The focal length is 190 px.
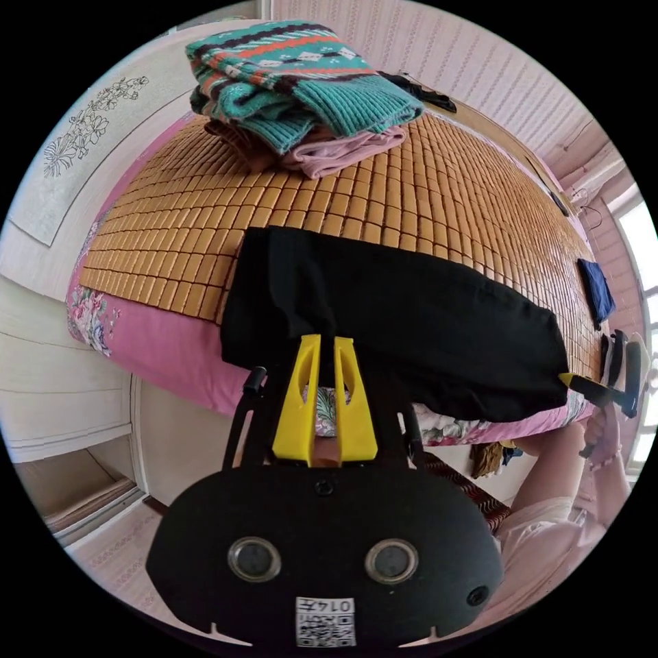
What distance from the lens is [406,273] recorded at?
217mm

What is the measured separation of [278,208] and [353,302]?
187mm

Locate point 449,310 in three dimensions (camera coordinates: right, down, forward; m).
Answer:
(0.147, -0.030, 0.213)

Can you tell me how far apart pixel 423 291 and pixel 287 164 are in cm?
30.0

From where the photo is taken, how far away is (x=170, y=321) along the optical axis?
21.7 cm

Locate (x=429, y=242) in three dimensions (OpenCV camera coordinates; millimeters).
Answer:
(148, -141, 252)

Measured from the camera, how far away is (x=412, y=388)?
20.9 cm

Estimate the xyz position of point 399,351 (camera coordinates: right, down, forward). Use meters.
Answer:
(0.073, 0.018, 0.201)

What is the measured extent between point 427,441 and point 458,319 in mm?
177

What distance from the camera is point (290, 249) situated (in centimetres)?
20.4

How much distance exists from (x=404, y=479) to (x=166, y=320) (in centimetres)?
31.6

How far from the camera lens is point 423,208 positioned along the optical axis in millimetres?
261

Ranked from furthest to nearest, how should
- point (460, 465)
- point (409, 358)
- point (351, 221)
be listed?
point (460, 465) > point (351, 221) > point (409, 358)

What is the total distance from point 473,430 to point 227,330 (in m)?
0.376

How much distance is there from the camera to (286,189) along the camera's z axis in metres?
0.250

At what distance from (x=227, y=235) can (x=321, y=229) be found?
5.44 inches

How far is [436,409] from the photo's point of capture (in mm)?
212

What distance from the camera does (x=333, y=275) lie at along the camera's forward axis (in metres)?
0.216

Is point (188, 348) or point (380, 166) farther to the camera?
point (380, 166)

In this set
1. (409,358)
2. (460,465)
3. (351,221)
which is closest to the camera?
(409,358)

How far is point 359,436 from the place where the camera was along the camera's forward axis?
0.066 m

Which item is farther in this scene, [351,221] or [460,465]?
[460,465]
